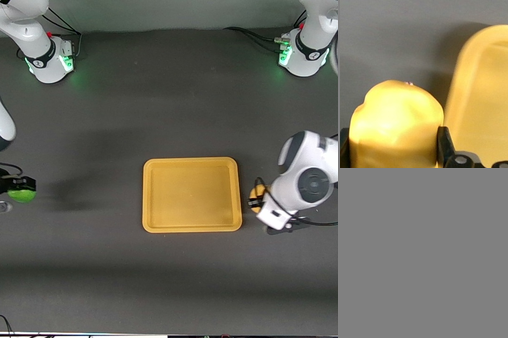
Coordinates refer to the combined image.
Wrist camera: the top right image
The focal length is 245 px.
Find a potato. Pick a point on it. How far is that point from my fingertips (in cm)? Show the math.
Where the fingertips would meet: pixel (395, 150), depth ≈ 16.4 cm
Potato: pixel (393, 140), depth ≈ 13.5 cm
Ahead = object depth - fingertip depth = 13.5 - 16.4 = -2.9 cm
Right of the fingertips ≈ 0.1 cm
Down from the fingertips ≈ -1.6 cm
Straight-line distance = sqrt(ahead^2 + right^2 + down^2) = sqrt((-2.9)^2 + 0.1^2 + (-1.6)^2) = 3.3 cm
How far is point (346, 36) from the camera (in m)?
0.238
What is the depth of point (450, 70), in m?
0.249
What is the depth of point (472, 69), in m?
0.227
